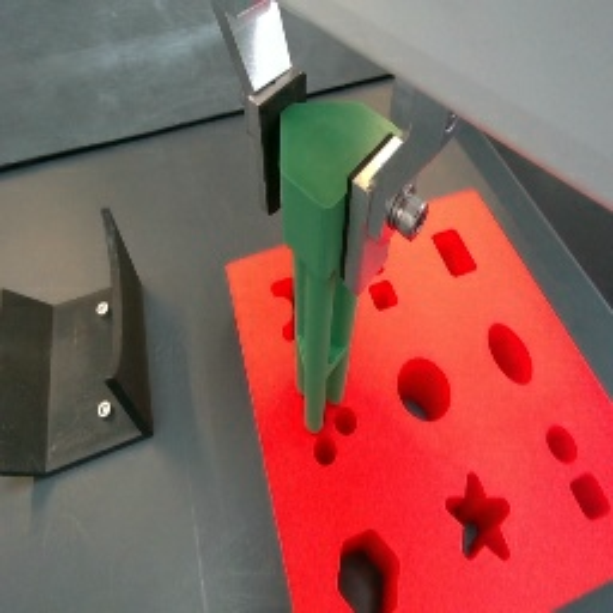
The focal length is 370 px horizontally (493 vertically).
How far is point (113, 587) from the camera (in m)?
0.244
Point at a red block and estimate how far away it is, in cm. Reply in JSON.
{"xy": [470, 403], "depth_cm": 24.7}
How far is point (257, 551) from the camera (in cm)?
25.4
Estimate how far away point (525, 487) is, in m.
0.223
